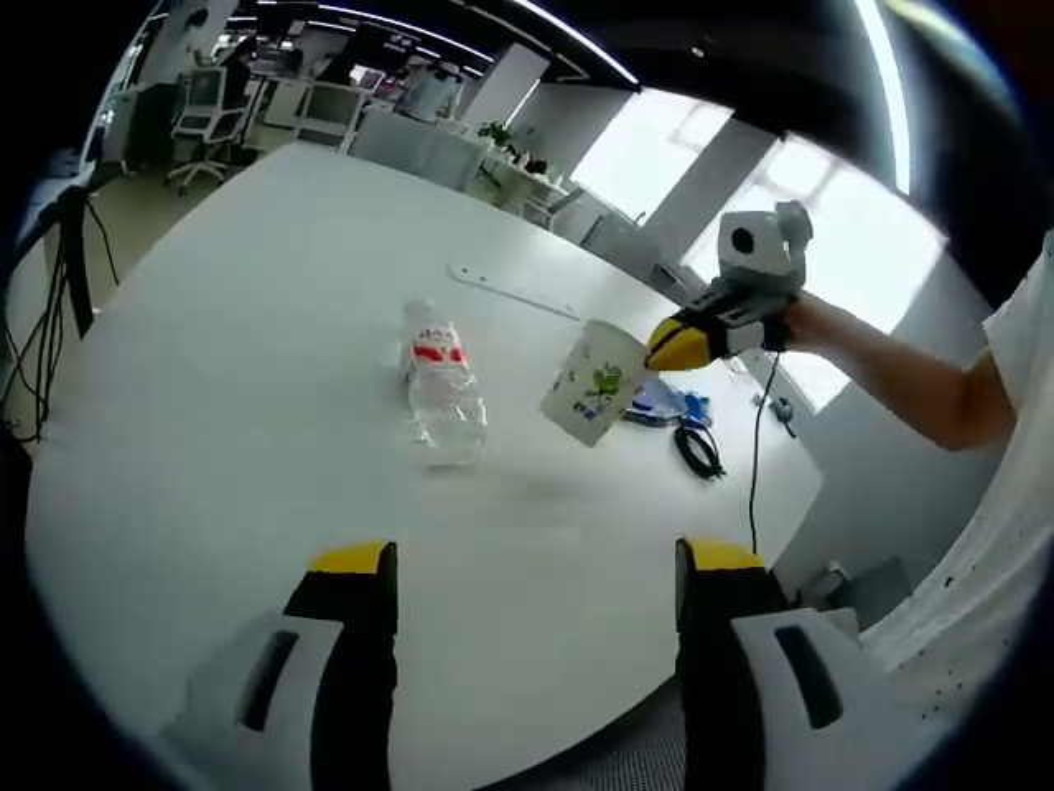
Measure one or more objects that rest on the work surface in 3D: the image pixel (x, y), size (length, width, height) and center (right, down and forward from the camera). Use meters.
clear plastic bottle: [447, 406]; [0.165, 0.044, 0.054]; [-0.088, -0.020, 0.293] m

